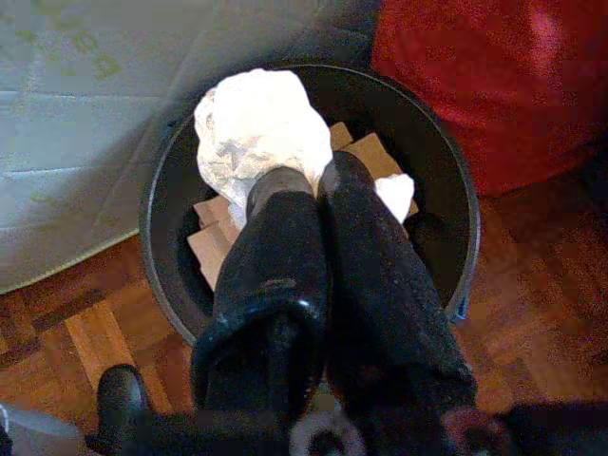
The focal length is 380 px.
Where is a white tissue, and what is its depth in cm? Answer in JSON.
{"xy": [258, 123], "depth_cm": 9.1}
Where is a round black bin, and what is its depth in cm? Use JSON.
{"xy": [359, 99], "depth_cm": 36.5}
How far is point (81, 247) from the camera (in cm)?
53.4
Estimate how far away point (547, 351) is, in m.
0.566
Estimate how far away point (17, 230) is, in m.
0.388
